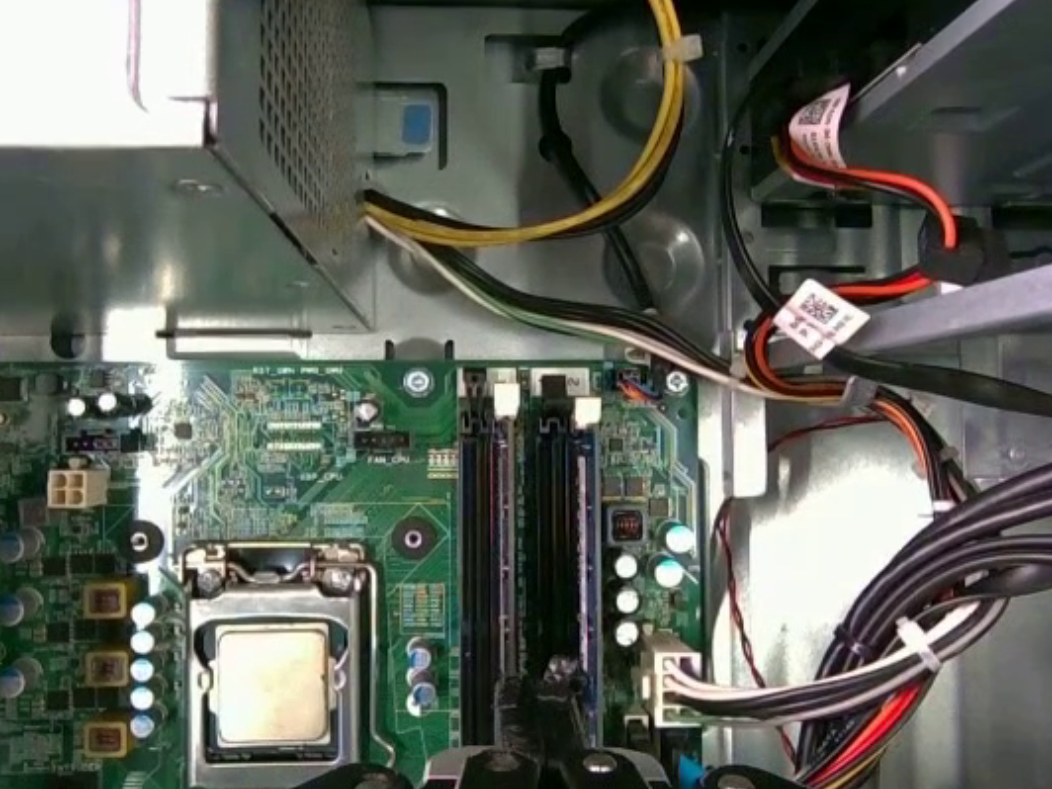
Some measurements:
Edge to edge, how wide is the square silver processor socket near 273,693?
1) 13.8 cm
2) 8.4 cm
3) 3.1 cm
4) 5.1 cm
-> 3
